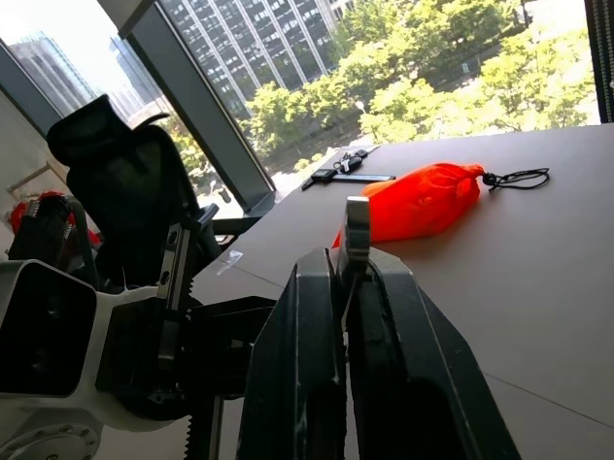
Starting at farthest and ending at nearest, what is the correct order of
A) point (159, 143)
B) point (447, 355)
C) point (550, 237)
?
point (159, 143) > point (550, 237) > point (447, 355)

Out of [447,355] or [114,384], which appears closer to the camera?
[447,355]

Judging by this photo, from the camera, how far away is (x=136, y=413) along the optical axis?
0.162 metres

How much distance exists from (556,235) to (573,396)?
0.562ft

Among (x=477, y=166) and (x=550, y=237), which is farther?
(x=477, y=166)

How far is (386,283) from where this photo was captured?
7.3 cm

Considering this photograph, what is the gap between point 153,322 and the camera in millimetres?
153

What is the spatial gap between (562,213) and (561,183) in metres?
0.054

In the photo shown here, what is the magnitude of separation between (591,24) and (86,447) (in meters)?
0.841

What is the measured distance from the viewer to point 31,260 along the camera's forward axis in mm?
135

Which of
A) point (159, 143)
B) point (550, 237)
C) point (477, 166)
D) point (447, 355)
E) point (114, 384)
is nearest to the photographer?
point (447, 355)

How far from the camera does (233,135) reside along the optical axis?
125.3cm

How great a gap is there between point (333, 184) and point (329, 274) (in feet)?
2.281

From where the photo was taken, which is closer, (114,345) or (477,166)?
(114,345)

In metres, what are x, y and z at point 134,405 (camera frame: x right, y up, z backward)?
(-0.072, -0.073, -0.160)

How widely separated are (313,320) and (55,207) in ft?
0.462

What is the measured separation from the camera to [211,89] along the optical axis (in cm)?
118.4

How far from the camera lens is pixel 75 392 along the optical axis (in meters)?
0.146

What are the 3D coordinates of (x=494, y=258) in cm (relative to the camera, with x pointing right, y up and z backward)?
(19.5, -3.0, -40.3)

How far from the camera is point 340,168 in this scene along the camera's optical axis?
2.599 feet

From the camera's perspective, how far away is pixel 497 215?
1.483ft

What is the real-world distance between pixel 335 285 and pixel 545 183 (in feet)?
1.530

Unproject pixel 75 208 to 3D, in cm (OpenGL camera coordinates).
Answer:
(-9.8, 0.9, -16.4)
